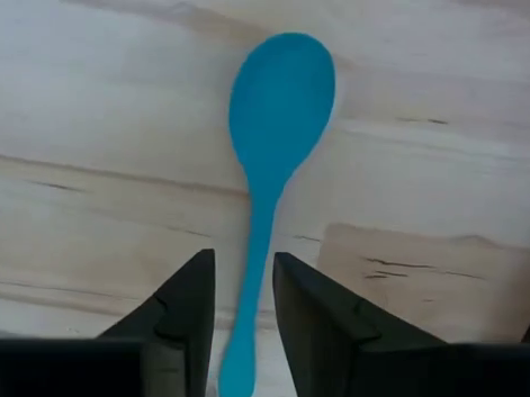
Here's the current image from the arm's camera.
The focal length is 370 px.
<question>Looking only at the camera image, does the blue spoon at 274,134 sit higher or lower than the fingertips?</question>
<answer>higher</answer>
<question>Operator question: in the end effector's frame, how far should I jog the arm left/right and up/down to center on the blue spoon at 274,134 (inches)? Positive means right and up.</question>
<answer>0.5, 1.2</answer>
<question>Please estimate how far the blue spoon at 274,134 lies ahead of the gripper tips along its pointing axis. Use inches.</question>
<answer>1.8</answer>
